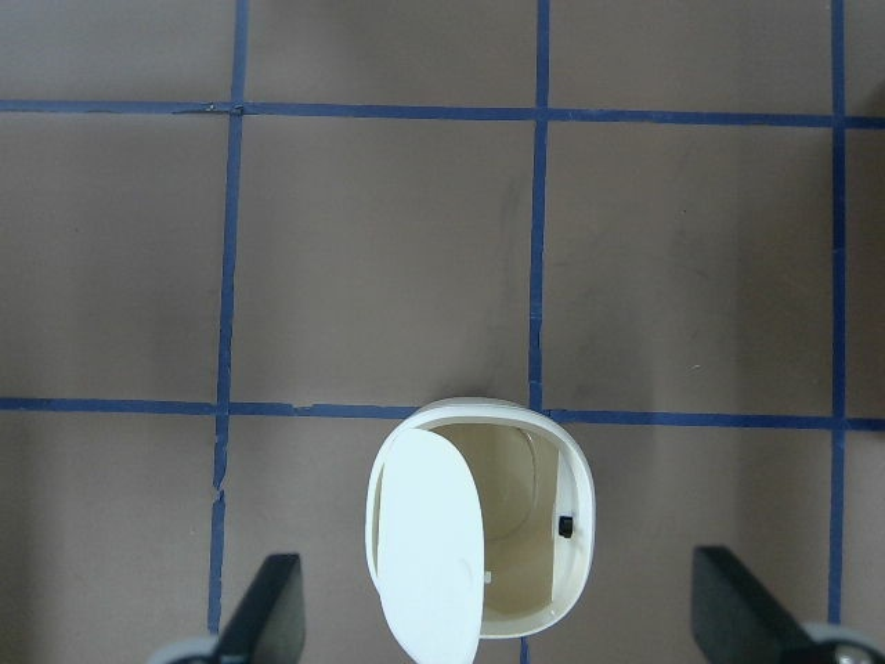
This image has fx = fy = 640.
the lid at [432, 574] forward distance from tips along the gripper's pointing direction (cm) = 20.2
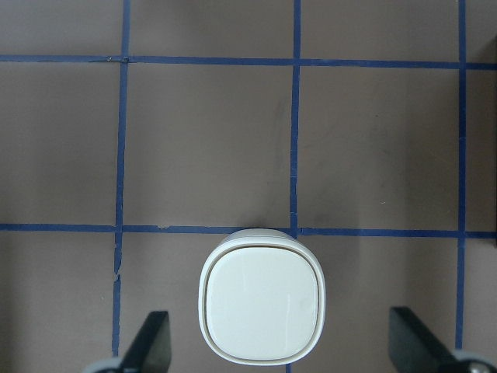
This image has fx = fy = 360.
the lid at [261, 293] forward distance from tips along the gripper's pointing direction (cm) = 20.8
